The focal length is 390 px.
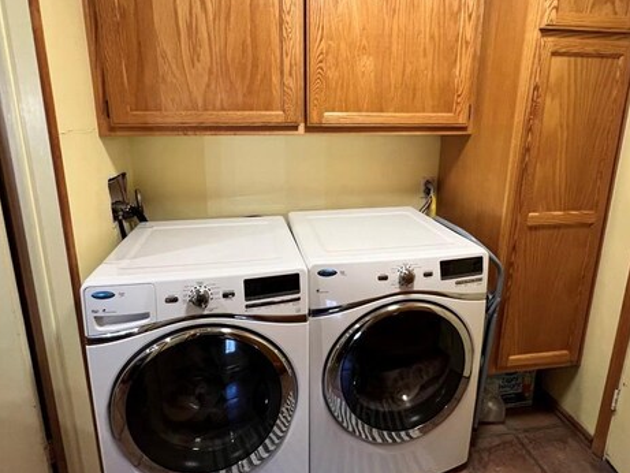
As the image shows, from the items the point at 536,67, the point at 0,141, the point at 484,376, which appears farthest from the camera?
the point at 484,376

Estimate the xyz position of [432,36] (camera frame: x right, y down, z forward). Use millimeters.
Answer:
(443, -754, 1405)

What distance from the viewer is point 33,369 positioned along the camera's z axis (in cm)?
125

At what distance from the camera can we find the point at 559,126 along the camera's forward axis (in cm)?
133

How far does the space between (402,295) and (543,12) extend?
3.33 ft

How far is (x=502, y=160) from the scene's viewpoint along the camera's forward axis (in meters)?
1.40

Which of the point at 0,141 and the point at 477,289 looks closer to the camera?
the point at 0,141

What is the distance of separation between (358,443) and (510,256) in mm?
868

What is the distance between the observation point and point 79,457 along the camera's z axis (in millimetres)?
1412

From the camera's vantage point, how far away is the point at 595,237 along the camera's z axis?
1.50 m

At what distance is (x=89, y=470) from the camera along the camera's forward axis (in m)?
1.44

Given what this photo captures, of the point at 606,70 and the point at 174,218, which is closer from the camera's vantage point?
the point at 606,70

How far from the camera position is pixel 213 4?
1271mm

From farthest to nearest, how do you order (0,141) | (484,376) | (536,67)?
(484,376) > (536,67) > (0,141)

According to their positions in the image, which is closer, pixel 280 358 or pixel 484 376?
pixel 280 358

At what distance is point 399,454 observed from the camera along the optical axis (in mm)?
1506

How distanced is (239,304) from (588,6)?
1458 mm

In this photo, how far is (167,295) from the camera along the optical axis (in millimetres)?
1126

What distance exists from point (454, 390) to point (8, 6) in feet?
5.80

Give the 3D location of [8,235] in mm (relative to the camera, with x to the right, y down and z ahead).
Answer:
(-846, -7, 1123)

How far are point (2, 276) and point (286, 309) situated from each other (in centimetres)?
76

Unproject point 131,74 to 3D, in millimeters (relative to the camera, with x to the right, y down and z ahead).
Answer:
(-621, -555, 1316)

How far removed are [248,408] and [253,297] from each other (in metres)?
0.40
